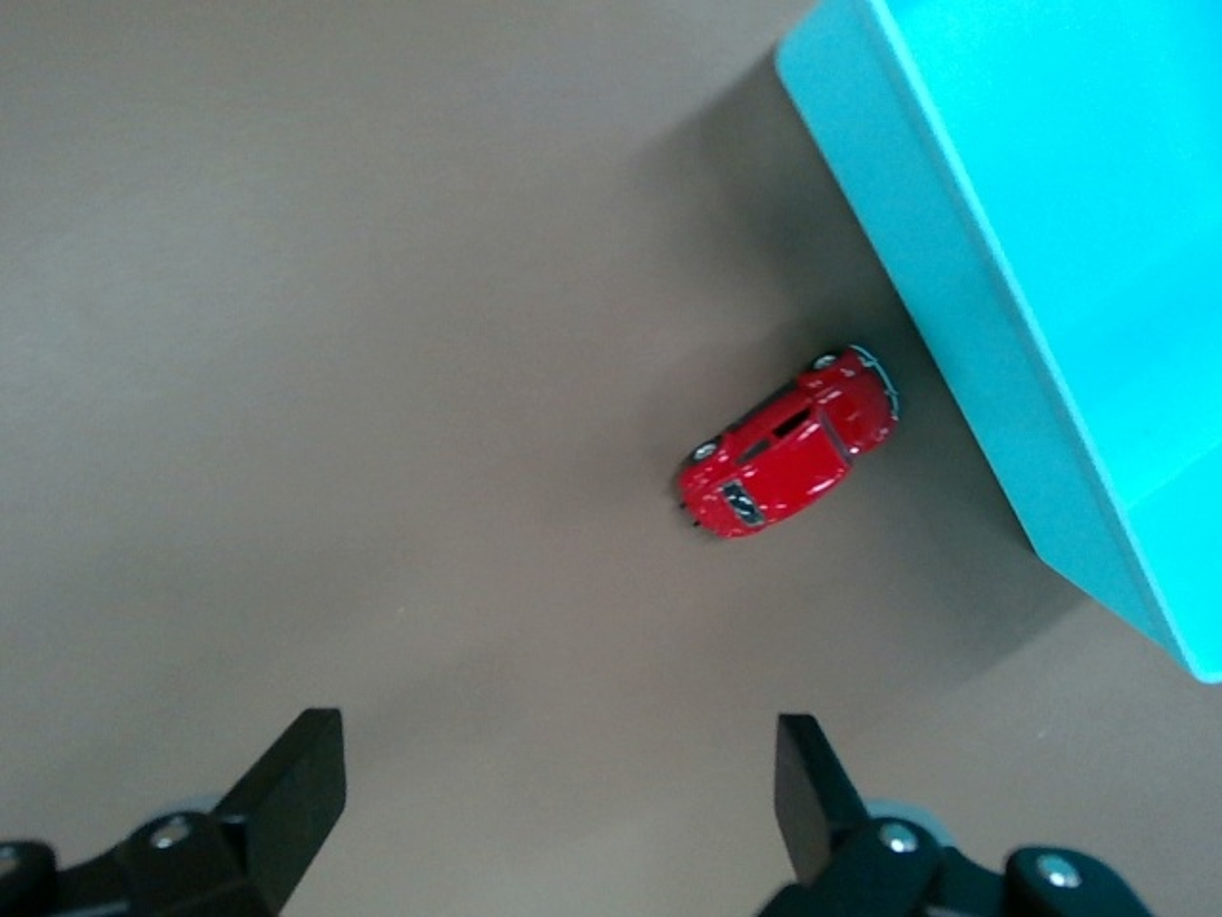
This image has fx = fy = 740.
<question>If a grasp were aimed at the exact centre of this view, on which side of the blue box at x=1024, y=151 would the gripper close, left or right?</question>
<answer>left</answer>
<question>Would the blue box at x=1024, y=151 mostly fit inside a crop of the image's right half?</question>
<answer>yes</answer>
